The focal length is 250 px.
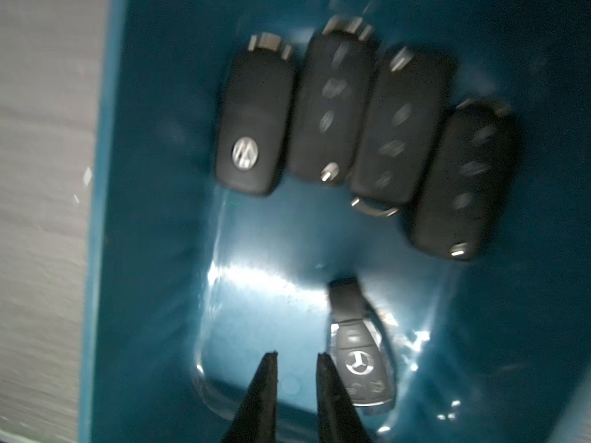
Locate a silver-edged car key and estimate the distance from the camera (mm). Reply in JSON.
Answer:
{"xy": [361, 362], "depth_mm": 121}

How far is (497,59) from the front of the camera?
0.102 m

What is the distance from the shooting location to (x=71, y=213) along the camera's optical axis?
16.5cm

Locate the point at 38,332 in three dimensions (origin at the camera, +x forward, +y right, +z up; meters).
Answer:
(0.189, -0.188, -0.076)

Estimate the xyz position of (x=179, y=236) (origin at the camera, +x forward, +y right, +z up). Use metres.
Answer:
(0.119, -0.055, -0.007)

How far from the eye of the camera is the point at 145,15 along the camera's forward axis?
7.6cm

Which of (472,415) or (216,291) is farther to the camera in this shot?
(216,291)

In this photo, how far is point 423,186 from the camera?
105mm

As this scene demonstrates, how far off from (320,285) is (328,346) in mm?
29

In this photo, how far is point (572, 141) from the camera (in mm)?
83

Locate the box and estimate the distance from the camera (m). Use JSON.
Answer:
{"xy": [152, 230], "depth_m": 0.103}

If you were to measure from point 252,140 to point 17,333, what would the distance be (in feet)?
0.772

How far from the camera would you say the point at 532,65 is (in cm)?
9.5

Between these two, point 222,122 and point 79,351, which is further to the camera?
point 79,351

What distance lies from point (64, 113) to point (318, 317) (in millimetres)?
188

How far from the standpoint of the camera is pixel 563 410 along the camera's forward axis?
0.072 meters

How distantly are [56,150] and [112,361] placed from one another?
133mm

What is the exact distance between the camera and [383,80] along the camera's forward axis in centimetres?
9.6

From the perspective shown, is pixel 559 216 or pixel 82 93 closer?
pixel 559 216
